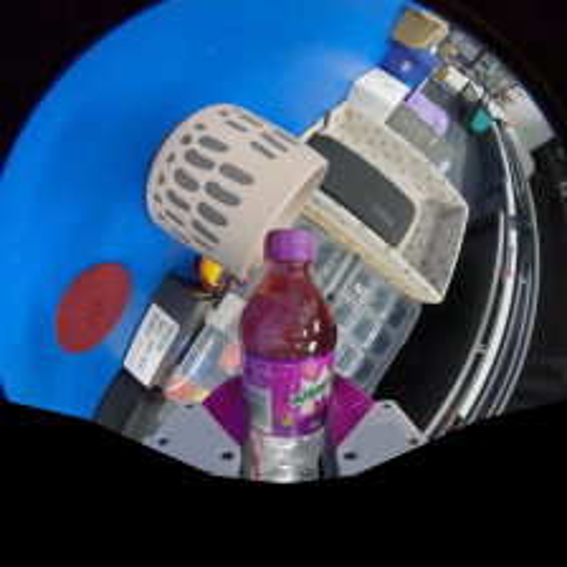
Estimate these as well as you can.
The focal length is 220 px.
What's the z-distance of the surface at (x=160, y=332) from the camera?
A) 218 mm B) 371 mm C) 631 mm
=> A
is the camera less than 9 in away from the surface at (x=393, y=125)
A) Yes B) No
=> B
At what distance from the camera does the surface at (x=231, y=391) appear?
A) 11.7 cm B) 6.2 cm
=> A
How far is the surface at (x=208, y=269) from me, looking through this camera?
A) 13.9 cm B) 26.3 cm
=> B
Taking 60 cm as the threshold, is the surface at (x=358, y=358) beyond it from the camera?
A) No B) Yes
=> A
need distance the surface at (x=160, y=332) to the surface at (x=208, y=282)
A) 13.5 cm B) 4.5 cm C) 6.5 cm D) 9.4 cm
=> D
